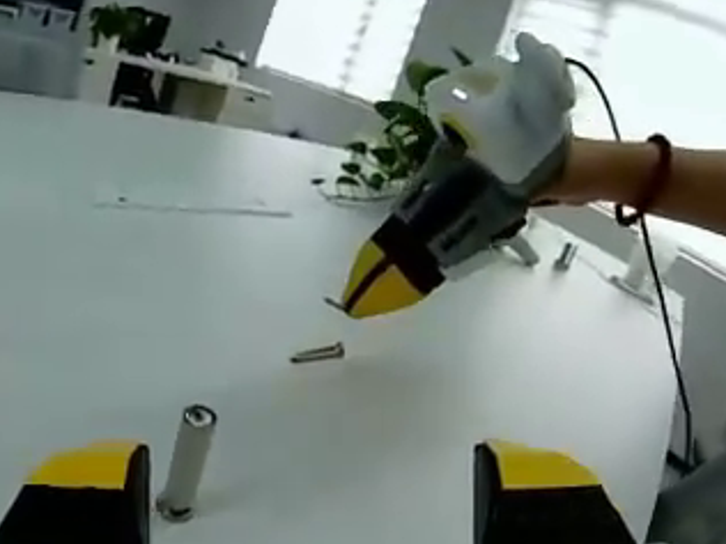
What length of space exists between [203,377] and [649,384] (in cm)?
61.0

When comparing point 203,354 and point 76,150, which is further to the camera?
point 76,150

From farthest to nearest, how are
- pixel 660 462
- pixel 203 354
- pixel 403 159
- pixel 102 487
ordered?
pixel 403 159
pixel 660 462
pixel 203 354
pixel 102 487

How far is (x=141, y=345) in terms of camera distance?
29.3 cm

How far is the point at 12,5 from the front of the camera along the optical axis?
11.080 feet

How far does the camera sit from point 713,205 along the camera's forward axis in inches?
10.86

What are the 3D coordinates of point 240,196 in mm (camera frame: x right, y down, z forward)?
(-175, -108, 675)

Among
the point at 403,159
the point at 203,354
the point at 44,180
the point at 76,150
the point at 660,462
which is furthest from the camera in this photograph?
the point at 403,159

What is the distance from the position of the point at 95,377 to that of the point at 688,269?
2572 mm

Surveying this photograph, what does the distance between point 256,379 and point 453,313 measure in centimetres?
31.7

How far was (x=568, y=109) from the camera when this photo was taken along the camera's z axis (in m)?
0.226

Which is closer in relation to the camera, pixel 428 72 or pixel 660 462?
pixel 660 462

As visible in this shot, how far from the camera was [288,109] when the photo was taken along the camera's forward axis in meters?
3.855

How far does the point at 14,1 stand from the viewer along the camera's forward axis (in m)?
3.366

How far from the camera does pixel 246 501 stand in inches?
8.60

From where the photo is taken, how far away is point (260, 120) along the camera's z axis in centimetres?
342.0

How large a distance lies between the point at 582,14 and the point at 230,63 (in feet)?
8.844

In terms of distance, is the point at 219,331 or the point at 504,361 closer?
the point at 219,331

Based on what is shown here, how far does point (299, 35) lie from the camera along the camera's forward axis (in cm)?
386.2

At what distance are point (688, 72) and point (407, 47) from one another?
190.7 cm

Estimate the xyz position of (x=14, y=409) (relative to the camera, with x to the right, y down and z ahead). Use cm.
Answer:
(-17.3, 7.5, 19.4)

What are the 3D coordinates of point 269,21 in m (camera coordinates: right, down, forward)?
(-0.833, -2.355, 4.089)

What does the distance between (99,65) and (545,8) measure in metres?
2.713
